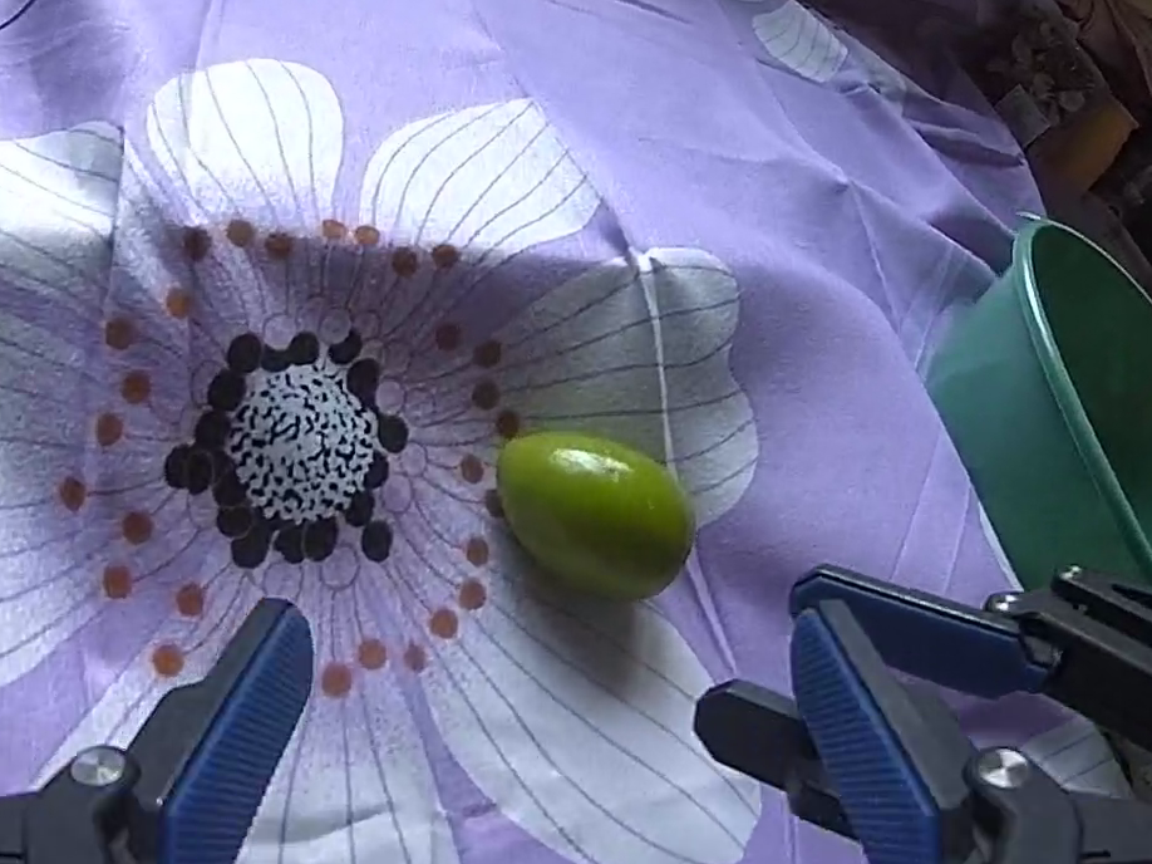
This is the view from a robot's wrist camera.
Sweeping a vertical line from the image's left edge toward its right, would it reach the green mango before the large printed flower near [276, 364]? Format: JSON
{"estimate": "no"}
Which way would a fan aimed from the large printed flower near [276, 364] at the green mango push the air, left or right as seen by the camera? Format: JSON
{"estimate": "right"}
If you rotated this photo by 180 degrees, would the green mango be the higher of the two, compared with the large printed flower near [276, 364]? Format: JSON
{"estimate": "yes"}
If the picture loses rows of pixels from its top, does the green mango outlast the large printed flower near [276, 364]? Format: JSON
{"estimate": "yes"}
